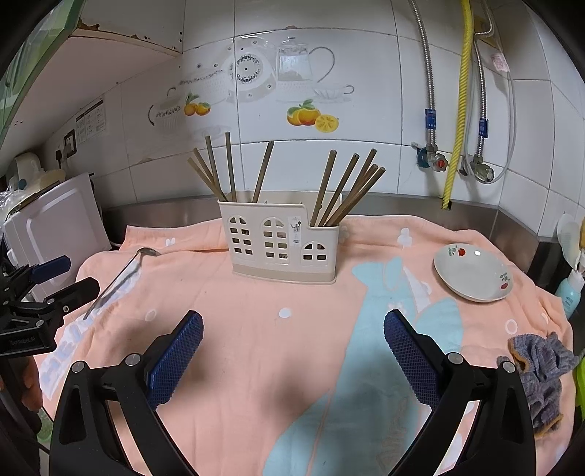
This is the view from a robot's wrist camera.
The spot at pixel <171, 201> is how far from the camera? Approximately 18.7 in
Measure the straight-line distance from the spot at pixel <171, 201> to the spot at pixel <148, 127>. Approximately 7.8 in
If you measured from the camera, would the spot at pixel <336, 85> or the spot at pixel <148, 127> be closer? The spot at pixel <336, 85>
